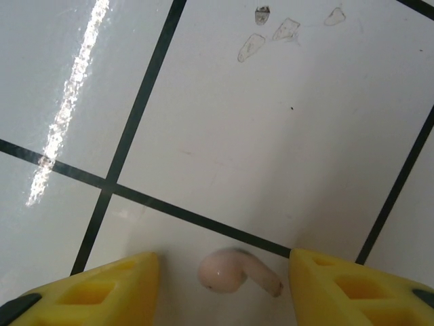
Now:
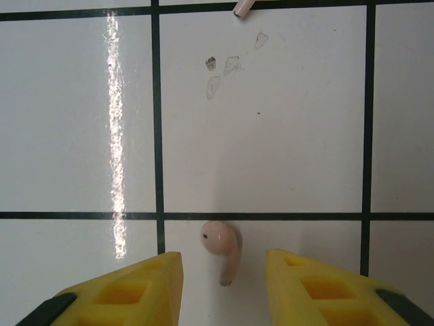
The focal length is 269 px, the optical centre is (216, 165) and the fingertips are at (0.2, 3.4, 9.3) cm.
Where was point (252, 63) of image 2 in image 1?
[313, 41]
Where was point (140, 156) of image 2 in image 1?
[112, 95]
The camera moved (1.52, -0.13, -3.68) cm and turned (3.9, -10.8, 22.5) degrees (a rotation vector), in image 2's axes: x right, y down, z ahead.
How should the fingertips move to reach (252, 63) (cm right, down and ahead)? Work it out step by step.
In image 1: (313, 41)
Lens distortion: small
Without the rotation = (313, 41) rotated by (-3.9, 10.8, -22.5) degrees = (313, 16)
Disparity in x = 313 − 252 = 61 px
Pixels from centre = 313 − 216 = 97 px
Depth = (focal length × move right − pixels from centre × move ahead) ÷ disparity = (269 × 1.52 − 97 × (-3.68)) ÷ 61 = (408.88 − (-356.96)) ÷ 61 = 765.84 ÷ 61 = 12.6 cm
Right of the camera = (x − centre x) × depth ÷ focal length = (252 − 216) × 12.6 ÷ 269 = 1.7 cm
Down from the camera = (y − centre y) × depth ÷ focal length = (63 − 165) × 12.6 ÷ 269 = -4.8 cm
Offset = (right, down, depth) − fingertips = (1.7, -4.8, 12.6) − (0.2, 3.4, 9.3) = (1.5, -8.2, 3.3) cm
Between the fingers? no
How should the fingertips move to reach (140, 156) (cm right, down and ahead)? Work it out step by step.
In image 1: (112, 95)
Lens distortion: small
Without the rotation = (112, 95) rotated by (-3.9, 10.8, -22.5) degrees = (153, 150)
Disparity in x = 153 − 140 = 13 px
Pixels from centre = 153 − 216 = -63 px
Depth = (focal length × move right − pixels from centre × move ahead) ÷ disparity = (269 × 1.52 − (-63) × (-3.68)) ÷ 13 = (408.88 − 231.84) ÷ 13 = 177.04 ÷ 13 = 13.6 cm
Right of the camera = (x − centre x) × depth ÷ focal length = (140 − 216) × 13.6 ÷ 269 = -3.8 cm
Down from the camera = (y − centre y) × depth ÷ focal length = (156 − 165) × 13.6 ÷ 269 = -0.5 cm
Offset = (right, down, depth) − fingertips = (-3.8, -0.5, 13.6) − (0.2, 3.4, 9.3) = (-4.0, -3.9, 4.3) cm
Between the fingers? no
